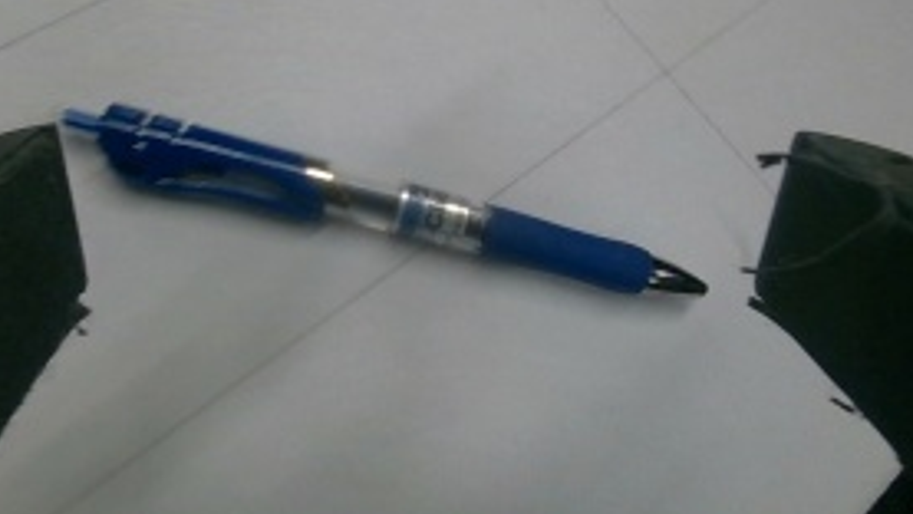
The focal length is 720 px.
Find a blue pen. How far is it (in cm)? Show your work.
Pixel: (179, 159)
Edge pixels: (90, 134), (675, 293)
Size in pixels = √((675 − 90)² + (293 − 134)²) = 606 px
Real size ≈ 13.4 cm
Depth = focal length × real size ÷ size in pixels = 720 × 13.4 ÷ 606 = 15.9 cm
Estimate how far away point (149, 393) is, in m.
0.142
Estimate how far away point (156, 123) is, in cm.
15.0
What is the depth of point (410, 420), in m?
0.149
